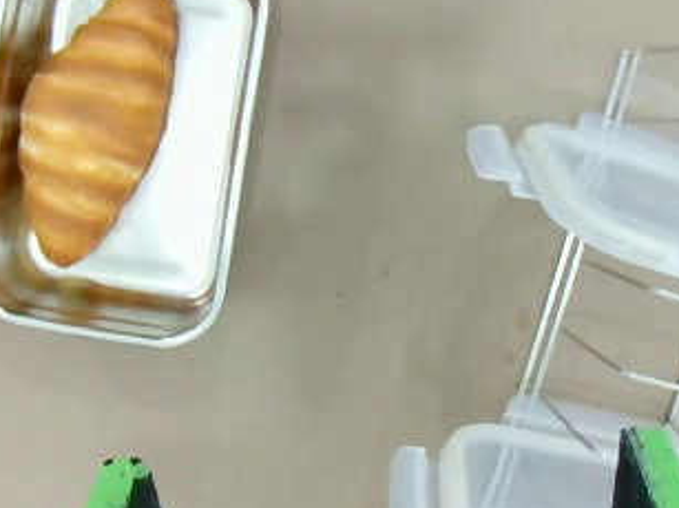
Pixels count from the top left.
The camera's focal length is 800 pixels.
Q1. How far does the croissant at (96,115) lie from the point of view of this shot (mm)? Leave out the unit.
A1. 349

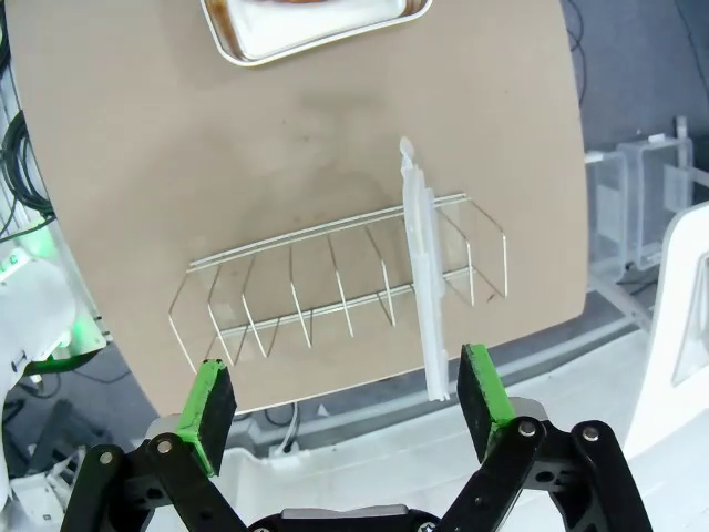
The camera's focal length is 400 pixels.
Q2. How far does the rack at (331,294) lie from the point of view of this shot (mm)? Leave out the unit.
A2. 441

